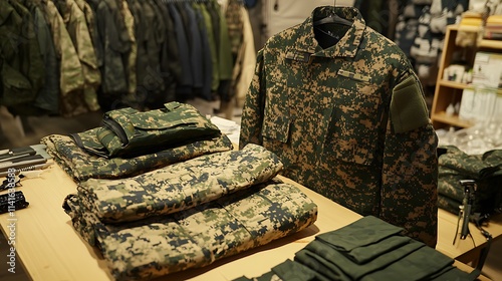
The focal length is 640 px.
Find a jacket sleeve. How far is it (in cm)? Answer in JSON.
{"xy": [411, 164], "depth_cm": 190.6}
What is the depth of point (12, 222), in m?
1.783
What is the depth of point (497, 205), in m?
2.450
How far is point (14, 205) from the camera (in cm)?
184.6
